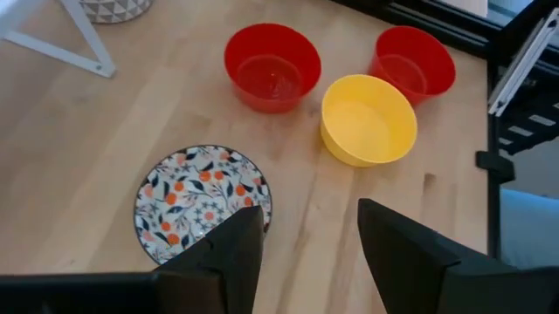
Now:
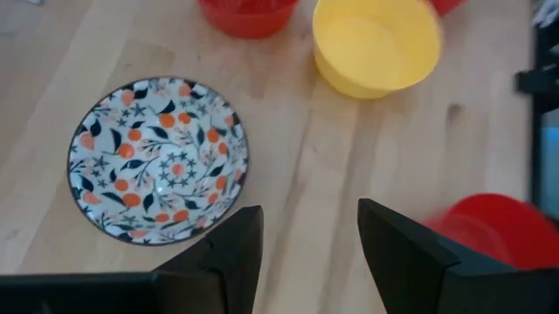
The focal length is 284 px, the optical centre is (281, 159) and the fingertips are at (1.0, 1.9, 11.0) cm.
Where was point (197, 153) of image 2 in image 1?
[226, 203]
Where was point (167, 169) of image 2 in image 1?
[200, 215]
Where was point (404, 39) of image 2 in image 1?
[390, 121]
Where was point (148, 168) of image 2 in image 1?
[185, 213]
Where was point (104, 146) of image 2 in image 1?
[157, 194]
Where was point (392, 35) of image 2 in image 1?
[381, 116]
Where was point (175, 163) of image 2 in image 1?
[208, 210]
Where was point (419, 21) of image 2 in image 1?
[401, 107]
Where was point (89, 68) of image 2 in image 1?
[143, 129]
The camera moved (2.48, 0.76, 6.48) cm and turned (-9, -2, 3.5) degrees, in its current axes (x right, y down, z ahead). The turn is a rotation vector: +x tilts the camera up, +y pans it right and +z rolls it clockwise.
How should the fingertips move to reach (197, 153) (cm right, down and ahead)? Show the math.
In image 1: (226, 203)
Lens distortion: small
Without the rotation = (226, 203) rotated by (9, 2, -3.5) degrees = (238, 161)
Parallax in x = 238 − 197 = 41 px
Pixels from centre = 238 − 281 = -43 px
Depth = (focal length × move right − pixels from centre × move ahead) / parallax = (284 × 2.48 − (-43) × 6.48) / 41 = (704.32 − (-278.64)) / 41 = 982.96 / 41 = 24.0 cm
Right of the camera = (x − centre x) × depth / focal length = (197 − 281) × 24.0 / 284 = -7.1 cm
Down from the camera = (y − centre y) × depth / focal length = (153 − 159) × 24.0 / 284 = -0.5 cm
From the fingertips = (right, down, depth) − fingertips = (-7.1, -0.5, 24.0) − (1.0, 1.9, 11.0) = (-8.1, -2.4, 13.0) cm
Would closing now pinch that exact spot? no
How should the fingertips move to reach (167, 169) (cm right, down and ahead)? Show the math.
In image 1: (200, 215)
Lens distortion: small
Without the rotation = (200, 215) rotated by (9, 2, -3.5) degrees = (214, 174)
Parallax in x = 214 − 167 = 47 px
Pixels from centre = 214 − 281 = -67 px
Depth = (focal length × move right − pixels from centre × move ahead) / parallax = (284 × 2.48 − (-67) × 6.48) / 47 = (704.32 − (-434.16)) / 47 = 1138.48 / 47 = 24.2 cm
Right of the camera ≈ -9.9 cm
Down from the camera ≈ 0.9 cm
From the fingertips = (right, down, depth) − fingertips = (-9.9, 0.9, 24.2) − (1.0, 1.9, 11.0) = (-10.9, -1.0, 13.2) cm
Would closing now pinch that exact spot? no
